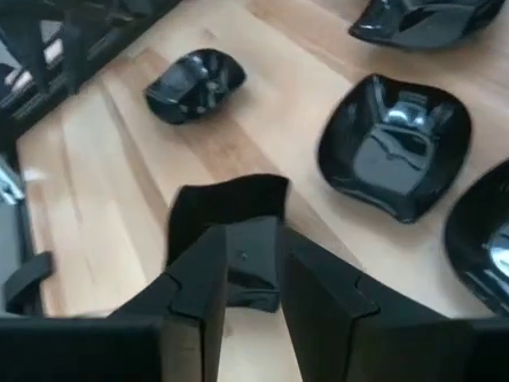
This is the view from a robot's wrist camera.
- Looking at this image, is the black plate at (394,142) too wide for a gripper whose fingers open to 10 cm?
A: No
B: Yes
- A: No
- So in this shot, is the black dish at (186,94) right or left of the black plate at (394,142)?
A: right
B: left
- B: left
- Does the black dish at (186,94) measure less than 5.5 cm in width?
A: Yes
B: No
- B: No
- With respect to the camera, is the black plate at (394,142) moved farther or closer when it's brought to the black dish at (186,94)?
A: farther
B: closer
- A: farther
